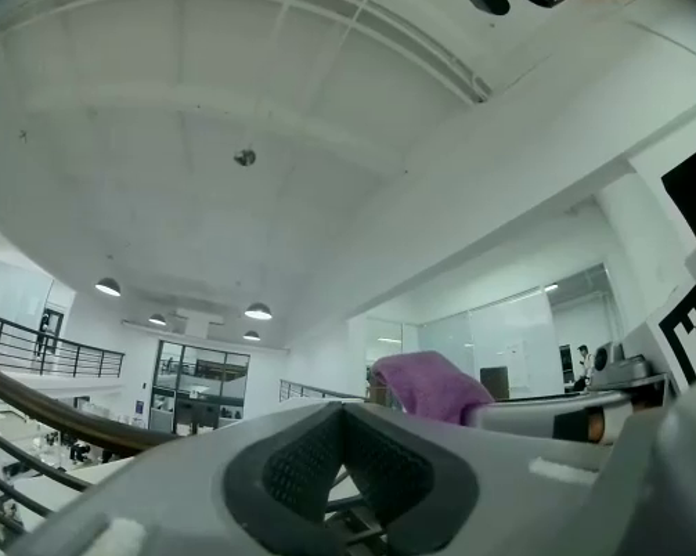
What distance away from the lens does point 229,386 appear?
6.068m

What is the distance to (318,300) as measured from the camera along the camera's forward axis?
4221 mm

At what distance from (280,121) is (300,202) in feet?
4.334

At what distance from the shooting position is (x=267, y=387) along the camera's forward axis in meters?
6.456

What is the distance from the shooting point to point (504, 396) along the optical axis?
0.968 m

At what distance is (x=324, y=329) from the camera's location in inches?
161.94

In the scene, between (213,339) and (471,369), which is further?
(213,339)

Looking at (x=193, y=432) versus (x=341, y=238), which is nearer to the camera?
(x=341, y=238)

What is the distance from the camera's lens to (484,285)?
3.125m

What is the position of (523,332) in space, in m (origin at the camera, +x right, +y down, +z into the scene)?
(2.458, 0.699, 2.373)

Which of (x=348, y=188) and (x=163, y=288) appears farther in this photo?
(x=163, y=288)

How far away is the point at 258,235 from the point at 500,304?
4.245 m

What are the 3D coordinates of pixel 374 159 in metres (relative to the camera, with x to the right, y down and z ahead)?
(0.301, -1.348, 2.244)

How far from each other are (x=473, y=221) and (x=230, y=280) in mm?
5259

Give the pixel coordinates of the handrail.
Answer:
(32, 401)

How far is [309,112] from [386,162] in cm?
99.0

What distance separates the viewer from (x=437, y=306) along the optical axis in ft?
12.839

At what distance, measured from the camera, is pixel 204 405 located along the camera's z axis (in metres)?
5.430
